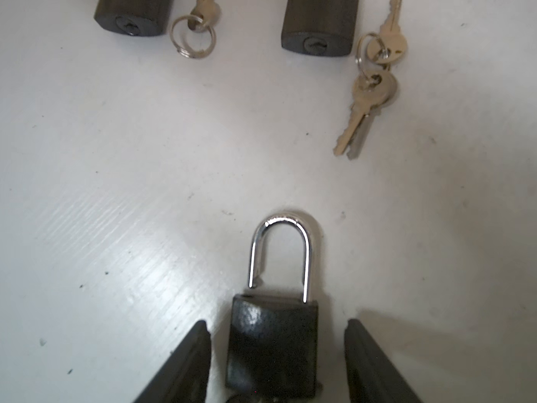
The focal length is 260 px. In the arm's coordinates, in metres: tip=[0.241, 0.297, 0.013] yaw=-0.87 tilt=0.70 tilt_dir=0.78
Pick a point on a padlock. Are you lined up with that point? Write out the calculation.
Padlock: at (271, 350)
Spot straight below the gripper: (275, 334)
Gap right in the image ≈ -0.001 m
Gap up in the image ≈ -0.004 m
Image right, in the arm's axes = (cos(yaw), sin(yaw)) = (cos(-0.87), sin(-0.87)) = (0.645, -0.764)
Image up, in the arm's axes = (-sin(yaw), cos(yaw)) = (0.764, 0.645)
Move = gap right * image right + gap up * image up = -0.001 * (0.645, -0.764) + (-0.004) * (0.764, 0.645) = (-0.004, -0.002) m
Goal = tip + move = (0.241, 0.297) + (-0.004, -0.002) = (0.237, 0.295) m
Length of the move = sqrt((-0.004)^2 + (-0.002)^2) = 0.004 m
Lined up (within 0.02 m)? 0.004 < 0.02, so yes
